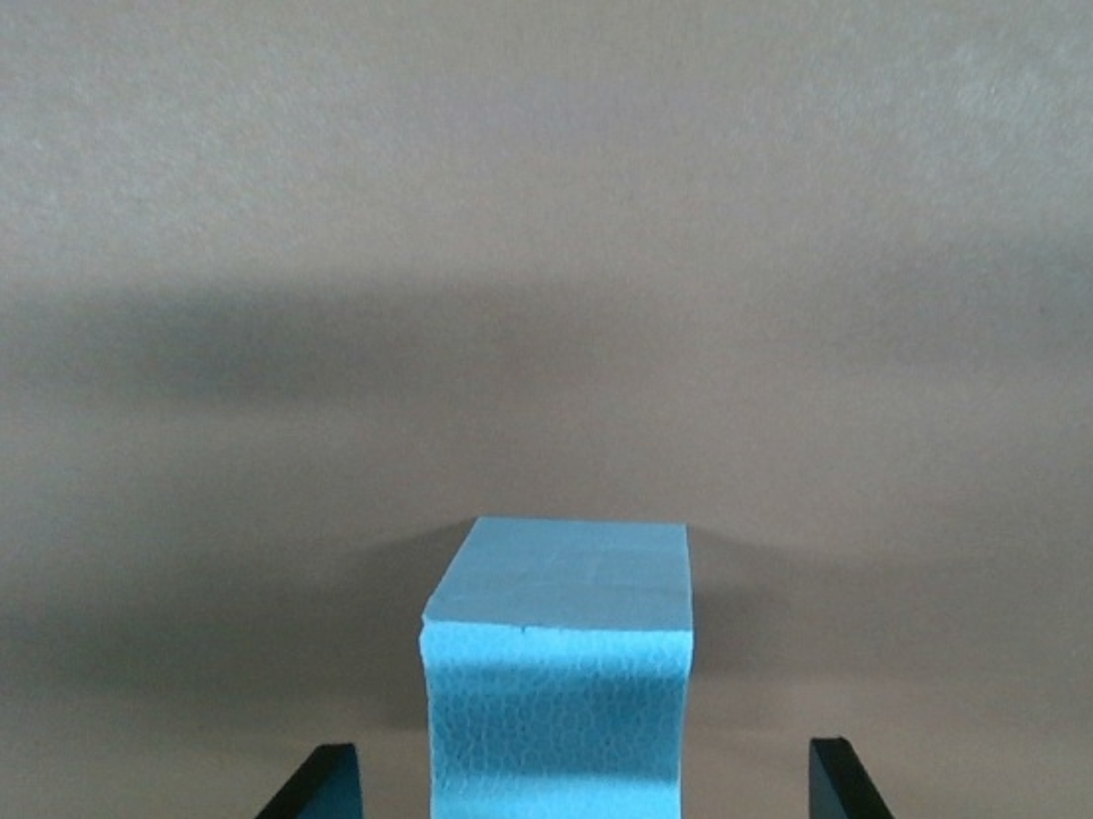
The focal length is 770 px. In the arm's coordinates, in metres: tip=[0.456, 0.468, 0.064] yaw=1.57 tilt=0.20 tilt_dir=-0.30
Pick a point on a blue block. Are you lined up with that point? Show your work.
Blue block: at (559, 620)
Where the gripper would land: (586, 754)
Offset right in the picture ≈ -0.005 m
Offset up in the picture ≈ 0.032 m
Picture right, in the arm's axes = (cos(yaw), sin(yaw)) = (cos(1.57), sin(1.57)) = (0.001, 1.000)
Picture up, in the arm's axes = (-sin(yaw), cos(yaw)) = (-1.000, 0.001)
Move = offset right · picture right + offset up · picture up = -0.005 · (0.001, 1.000) + 0.032 · (-1.000, 0.001) = (-0.032, -0.005) m
New position = tip + move = (0.456, 0.468) + (-0.032, -0.005) = (0.424, 0.463) m
Distance to move = √((-0.032)² + (-0.005)²) = 0.032 m
Lined up (within 0.02 m)? 0.032 ≥ 0.02, so no
